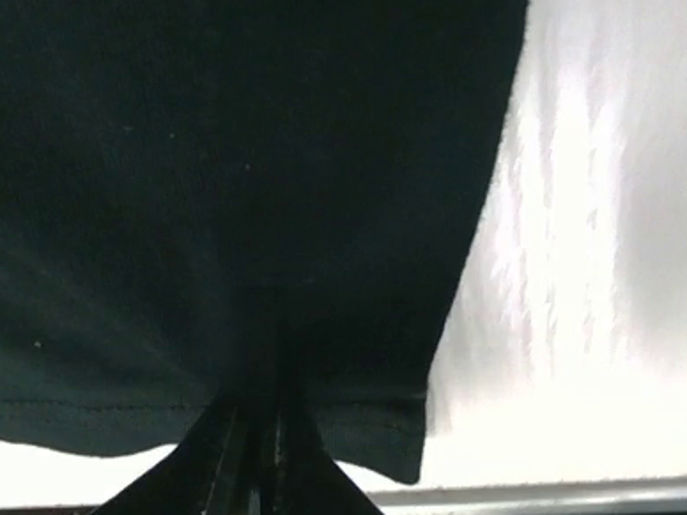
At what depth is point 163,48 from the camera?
9.4cm

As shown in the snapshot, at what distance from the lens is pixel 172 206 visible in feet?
0.370

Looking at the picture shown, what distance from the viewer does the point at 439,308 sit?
0.129m

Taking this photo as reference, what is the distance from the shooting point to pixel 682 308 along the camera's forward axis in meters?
0.127

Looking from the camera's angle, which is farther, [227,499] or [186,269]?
[186,269]

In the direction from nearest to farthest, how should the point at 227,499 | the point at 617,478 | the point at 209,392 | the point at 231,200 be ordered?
the point at 227,499 < the point at 231,200 < the point at 209,392 < the point at 617,478

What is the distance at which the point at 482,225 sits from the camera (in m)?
0.115

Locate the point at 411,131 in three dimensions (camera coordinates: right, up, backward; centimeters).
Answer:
(0.9, 1.6, -10.2)

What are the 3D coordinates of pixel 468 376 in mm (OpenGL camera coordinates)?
(23, -23, -145)

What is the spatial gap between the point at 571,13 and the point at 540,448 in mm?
102

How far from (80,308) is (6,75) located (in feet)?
0.155

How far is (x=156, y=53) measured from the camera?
0.310ft

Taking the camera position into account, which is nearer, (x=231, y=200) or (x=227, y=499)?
(x=227, y=499)

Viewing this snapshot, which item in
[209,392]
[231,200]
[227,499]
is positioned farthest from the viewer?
[209,392]

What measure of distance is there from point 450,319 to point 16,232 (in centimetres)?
7.3

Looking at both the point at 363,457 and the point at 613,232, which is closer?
the point at 613,232

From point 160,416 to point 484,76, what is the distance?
0.100 m

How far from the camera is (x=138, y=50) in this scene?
0.310 ft

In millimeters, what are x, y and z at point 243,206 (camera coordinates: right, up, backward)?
(-15, 7, -112)

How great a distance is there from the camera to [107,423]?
16.1cm

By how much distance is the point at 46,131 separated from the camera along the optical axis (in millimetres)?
104

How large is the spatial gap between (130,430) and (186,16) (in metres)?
0.102
